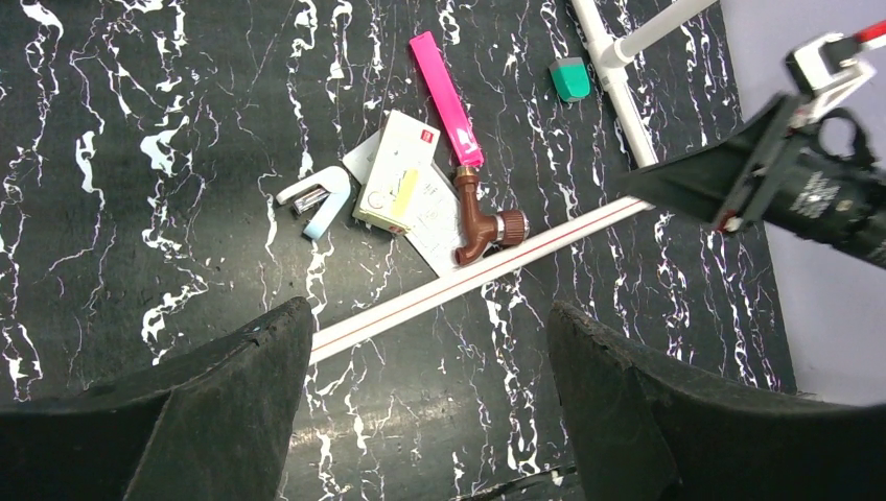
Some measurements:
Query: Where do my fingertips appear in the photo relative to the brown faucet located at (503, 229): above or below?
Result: below
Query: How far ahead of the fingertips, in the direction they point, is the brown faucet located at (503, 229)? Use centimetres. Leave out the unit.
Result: 24.4
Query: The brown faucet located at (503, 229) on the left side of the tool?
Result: no
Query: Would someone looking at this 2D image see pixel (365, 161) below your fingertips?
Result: no
